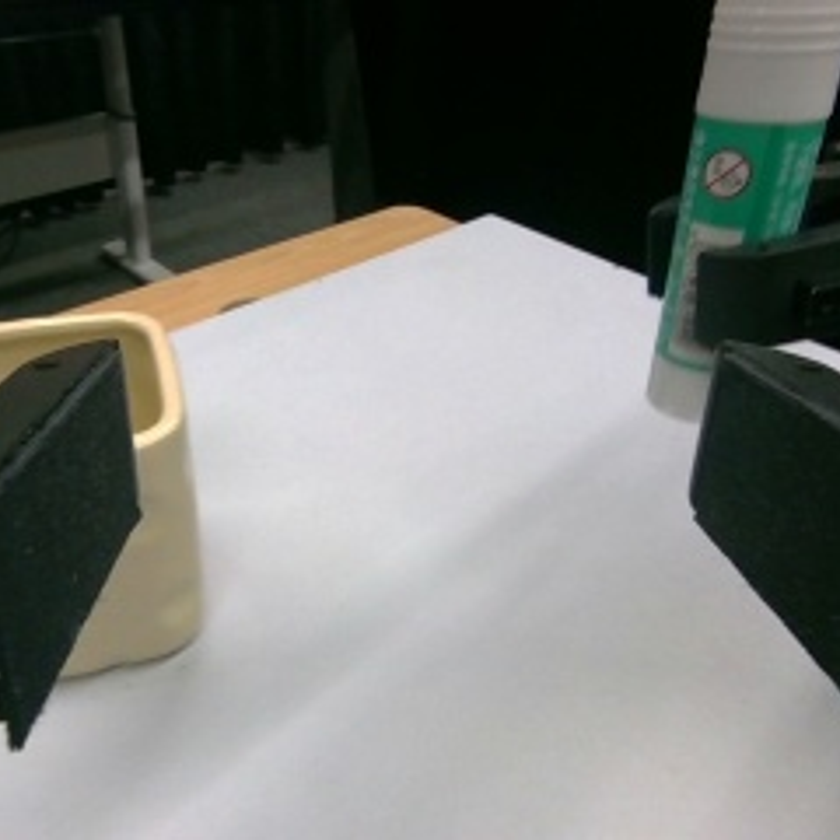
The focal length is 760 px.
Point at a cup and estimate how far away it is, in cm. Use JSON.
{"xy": [145, 621], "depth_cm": 26.9}
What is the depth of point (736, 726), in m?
0.272
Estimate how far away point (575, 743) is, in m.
0.266
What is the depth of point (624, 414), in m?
0.429
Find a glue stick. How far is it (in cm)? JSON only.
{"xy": [778, 40], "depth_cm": 14.5}
